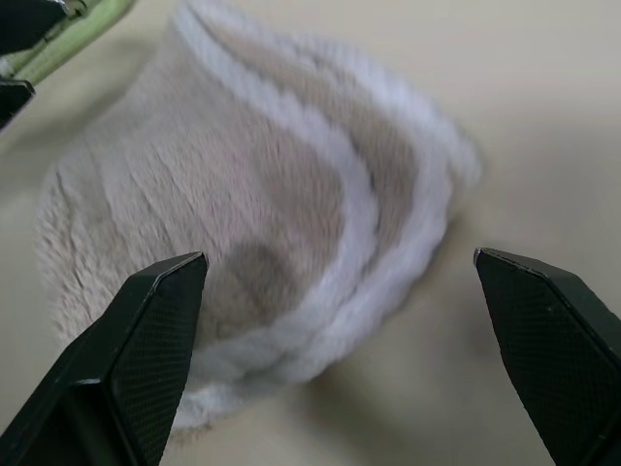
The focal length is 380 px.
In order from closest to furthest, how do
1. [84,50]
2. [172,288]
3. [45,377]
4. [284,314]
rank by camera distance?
[45,377] < [172,288] < [284,314] < [84,50]

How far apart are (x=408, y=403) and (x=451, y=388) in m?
0.01

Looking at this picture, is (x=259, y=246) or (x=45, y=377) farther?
(x=259, y=246)

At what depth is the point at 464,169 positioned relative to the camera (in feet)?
0.36

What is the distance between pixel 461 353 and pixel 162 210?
0.326ft

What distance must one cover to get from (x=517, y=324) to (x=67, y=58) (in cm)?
35.4

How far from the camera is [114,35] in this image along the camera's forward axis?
0.28 meters

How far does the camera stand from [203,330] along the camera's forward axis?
4.13 inches

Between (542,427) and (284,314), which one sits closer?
(542,427)

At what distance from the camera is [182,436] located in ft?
0.33

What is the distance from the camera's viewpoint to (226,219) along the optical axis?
4.67 inches

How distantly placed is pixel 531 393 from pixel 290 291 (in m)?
0.06

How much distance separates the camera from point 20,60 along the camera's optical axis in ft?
1.00

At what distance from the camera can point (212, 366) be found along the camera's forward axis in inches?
3.98

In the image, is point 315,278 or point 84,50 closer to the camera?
point 315,278

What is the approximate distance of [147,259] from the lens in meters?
0.11

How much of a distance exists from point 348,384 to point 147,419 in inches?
2.05

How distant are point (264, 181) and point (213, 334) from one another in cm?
4.8

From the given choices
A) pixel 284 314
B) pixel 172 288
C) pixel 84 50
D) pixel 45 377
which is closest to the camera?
pixel 45 377

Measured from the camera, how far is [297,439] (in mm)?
97

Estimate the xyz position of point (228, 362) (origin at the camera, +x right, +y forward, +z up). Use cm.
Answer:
(-2.0, 10.1, -3.4)

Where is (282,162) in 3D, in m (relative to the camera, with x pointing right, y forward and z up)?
(-0.007, 0.120, 0.022)

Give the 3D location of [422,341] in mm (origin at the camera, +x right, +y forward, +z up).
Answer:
(30, 97, -27)
